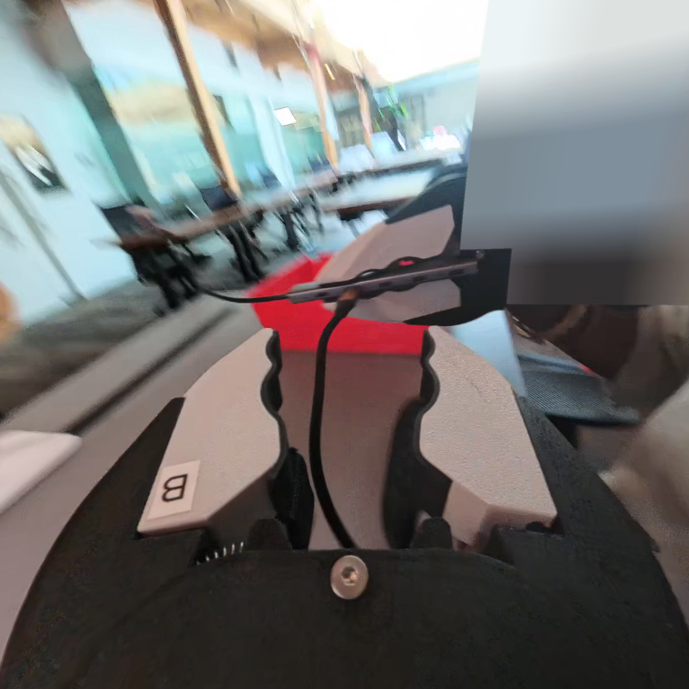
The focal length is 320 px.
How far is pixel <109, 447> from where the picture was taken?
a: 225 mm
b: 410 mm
b
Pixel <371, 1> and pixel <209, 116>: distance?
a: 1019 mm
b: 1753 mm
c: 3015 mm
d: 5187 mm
c
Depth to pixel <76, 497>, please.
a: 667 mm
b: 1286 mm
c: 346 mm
c
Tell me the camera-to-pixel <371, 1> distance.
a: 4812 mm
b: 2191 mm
a
